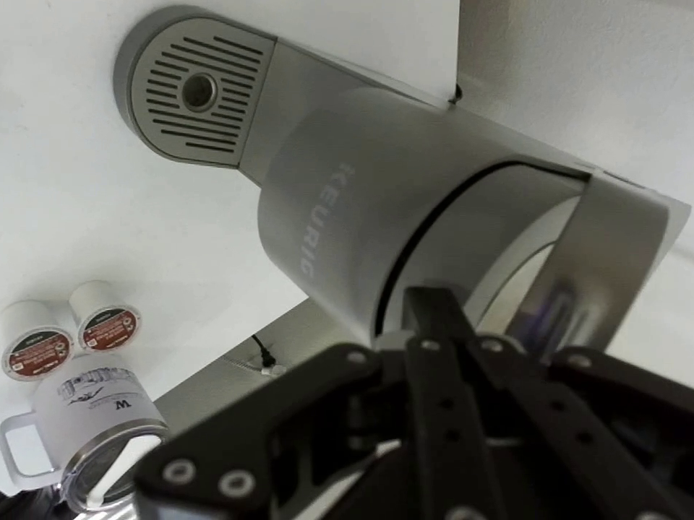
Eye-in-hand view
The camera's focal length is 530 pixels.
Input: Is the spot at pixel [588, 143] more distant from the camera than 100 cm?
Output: Nope
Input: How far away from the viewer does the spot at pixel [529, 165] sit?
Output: Approximately 0.221 m
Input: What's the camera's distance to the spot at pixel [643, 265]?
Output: Approximately 0.175 m
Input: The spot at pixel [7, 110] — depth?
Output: Approximately 0.339 m
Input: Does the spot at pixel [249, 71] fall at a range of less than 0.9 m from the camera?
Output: Yep
